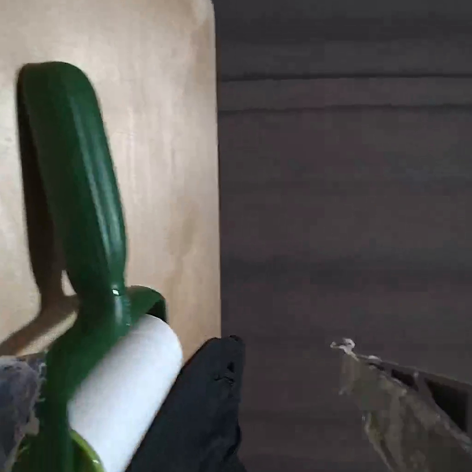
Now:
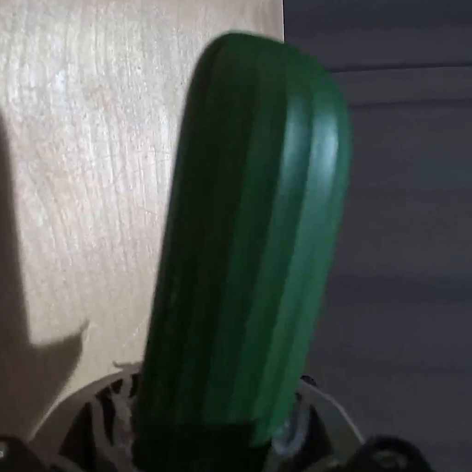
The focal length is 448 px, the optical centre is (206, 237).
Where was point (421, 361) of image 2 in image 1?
[338, 339]
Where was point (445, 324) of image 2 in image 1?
[357, 305]
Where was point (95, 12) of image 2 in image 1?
[94, 43]
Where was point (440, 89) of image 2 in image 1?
[350, 97]
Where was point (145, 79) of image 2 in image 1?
[118, 85]
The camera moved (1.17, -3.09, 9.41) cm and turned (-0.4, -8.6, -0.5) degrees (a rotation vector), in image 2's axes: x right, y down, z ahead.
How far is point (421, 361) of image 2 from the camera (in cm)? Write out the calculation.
Same point in image 1: (338, 339)
Lens distortion: too large to triangulate
Depth by eye ≈ 111.1 cm
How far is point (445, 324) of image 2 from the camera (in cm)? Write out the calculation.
Same point in image 1: (357, 305)
Lens distortion: too large to triangulate
Depth by eye ≈ 107.4 cm
